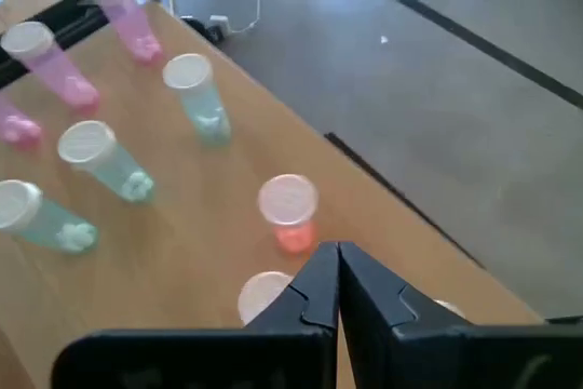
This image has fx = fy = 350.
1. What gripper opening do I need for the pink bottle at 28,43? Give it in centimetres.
Just about 2.4 cm.
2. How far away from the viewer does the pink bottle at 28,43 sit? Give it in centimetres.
Approximately 21.5 cm.
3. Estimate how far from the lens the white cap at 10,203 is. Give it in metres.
Roughly 0.169 m.
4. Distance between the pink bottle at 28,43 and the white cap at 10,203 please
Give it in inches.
Close to 4.4 in.
